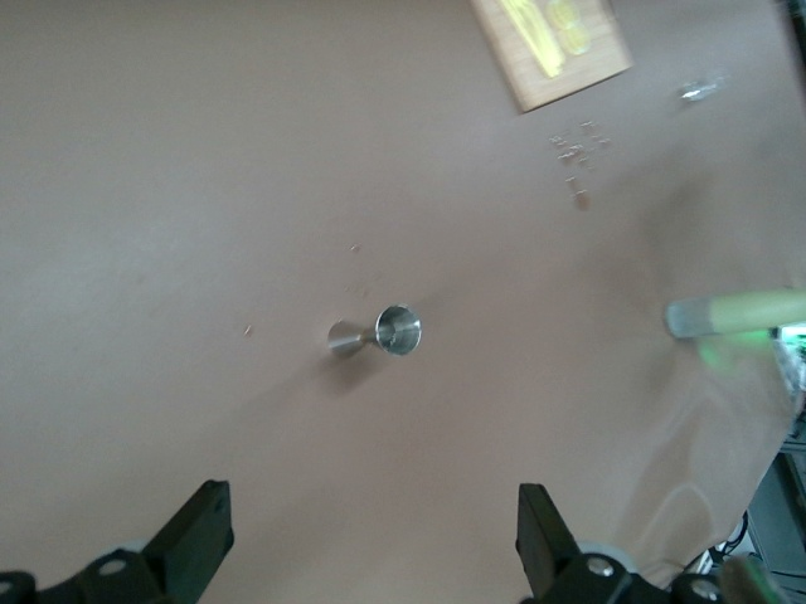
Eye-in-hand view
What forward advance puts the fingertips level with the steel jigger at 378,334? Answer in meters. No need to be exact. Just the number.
0.29
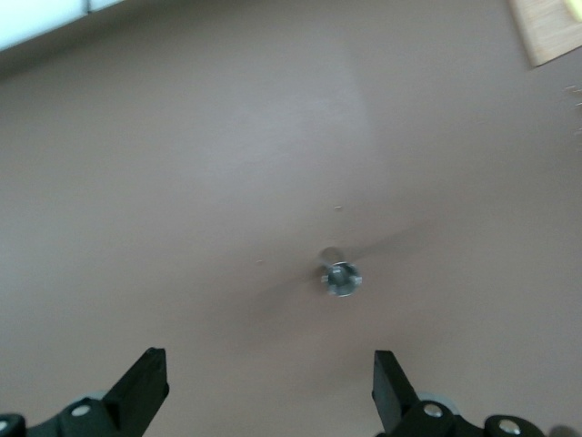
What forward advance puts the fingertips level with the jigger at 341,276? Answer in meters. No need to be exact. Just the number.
0.33
